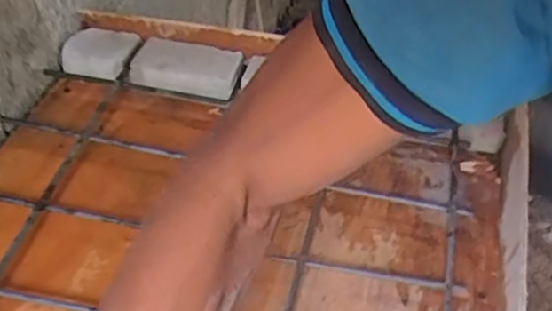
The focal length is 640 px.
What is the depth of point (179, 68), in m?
0.849
